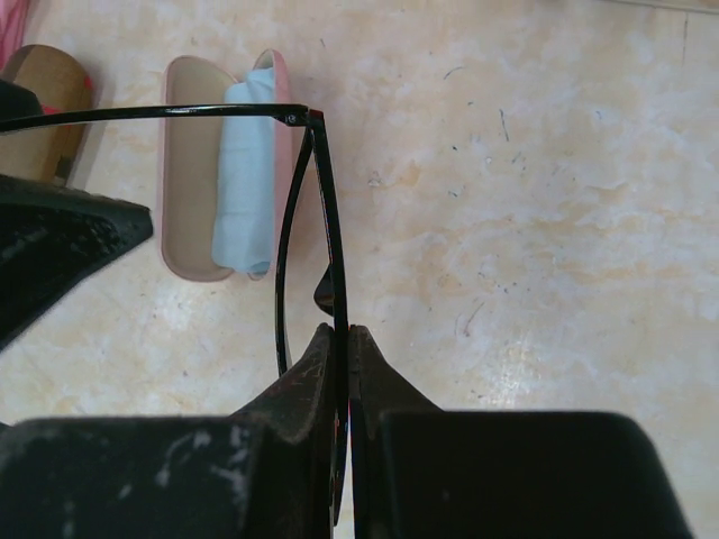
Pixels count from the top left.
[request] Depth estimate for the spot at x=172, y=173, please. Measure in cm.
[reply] 29.5 centimeters or so.
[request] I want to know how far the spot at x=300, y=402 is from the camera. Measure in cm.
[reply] About 8.3 centimeters.
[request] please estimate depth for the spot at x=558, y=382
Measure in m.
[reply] 0.299 meters.
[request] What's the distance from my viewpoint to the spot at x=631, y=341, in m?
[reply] Roughly 0.295 meters.
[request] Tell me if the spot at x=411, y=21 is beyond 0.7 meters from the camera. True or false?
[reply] False.
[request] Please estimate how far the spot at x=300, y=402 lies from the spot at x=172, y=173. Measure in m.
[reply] Approximately 0.258 meters.
